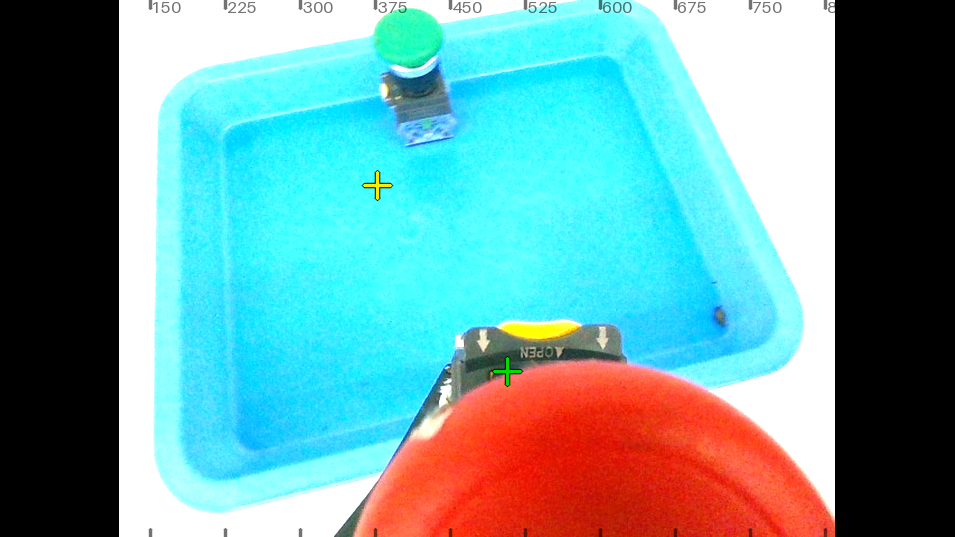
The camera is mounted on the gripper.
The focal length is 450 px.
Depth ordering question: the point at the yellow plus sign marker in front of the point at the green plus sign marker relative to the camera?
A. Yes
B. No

B

